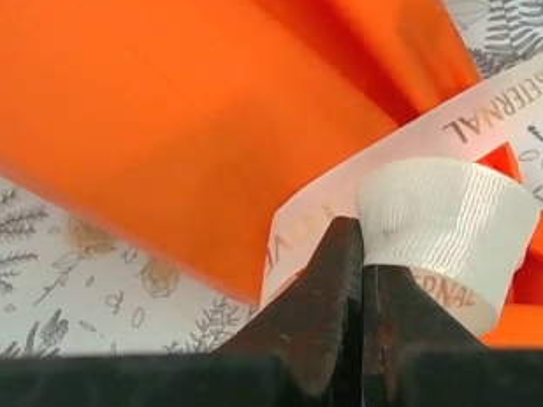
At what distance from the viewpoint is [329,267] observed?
0.11 metres

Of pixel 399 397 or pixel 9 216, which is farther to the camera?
pixel 9 216

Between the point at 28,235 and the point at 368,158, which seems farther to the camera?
the point at 28,235

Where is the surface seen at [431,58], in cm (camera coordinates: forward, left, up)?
(25.4, -6.1, 5.5)

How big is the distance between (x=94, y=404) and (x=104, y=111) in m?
0.22

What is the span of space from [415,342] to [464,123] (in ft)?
0.54

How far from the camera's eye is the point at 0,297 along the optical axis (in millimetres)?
322

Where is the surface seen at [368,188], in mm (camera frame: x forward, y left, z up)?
(132, -19, 3)

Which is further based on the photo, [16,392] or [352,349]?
[352,349]

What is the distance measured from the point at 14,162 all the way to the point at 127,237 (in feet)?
0.16

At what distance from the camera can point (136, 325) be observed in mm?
311

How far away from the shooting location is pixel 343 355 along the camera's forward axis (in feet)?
0.27

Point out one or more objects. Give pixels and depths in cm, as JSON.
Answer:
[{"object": "cream ribbon", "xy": [443, 220], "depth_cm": 11.9}]

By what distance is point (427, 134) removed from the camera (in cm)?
23.2

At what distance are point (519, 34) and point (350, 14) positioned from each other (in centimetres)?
10.9

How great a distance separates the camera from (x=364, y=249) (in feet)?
0.41

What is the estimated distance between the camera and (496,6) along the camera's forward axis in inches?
12.83

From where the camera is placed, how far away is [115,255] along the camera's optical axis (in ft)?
1.05
